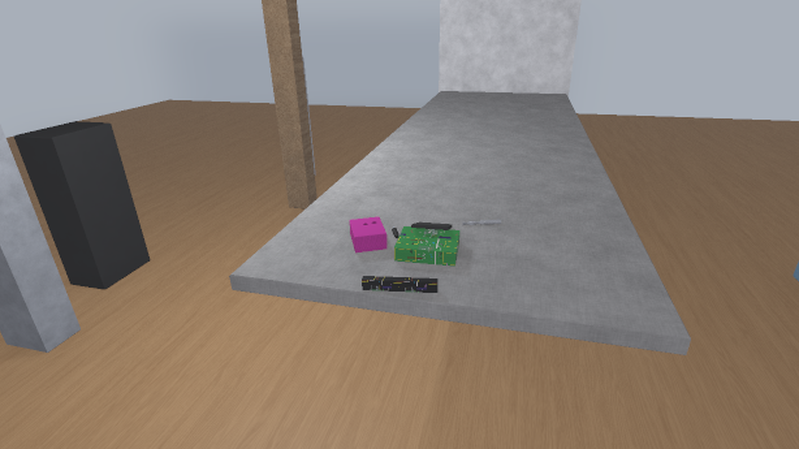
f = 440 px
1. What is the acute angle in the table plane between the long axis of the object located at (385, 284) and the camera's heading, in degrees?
84
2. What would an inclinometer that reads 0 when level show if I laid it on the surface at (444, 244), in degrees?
0
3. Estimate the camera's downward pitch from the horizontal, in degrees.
25
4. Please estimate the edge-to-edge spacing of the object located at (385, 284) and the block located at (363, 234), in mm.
106
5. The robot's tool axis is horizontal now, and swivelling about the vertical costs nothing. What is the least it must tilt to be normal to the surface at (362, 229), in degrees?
89
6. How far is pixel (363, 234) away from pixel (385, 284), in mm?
134
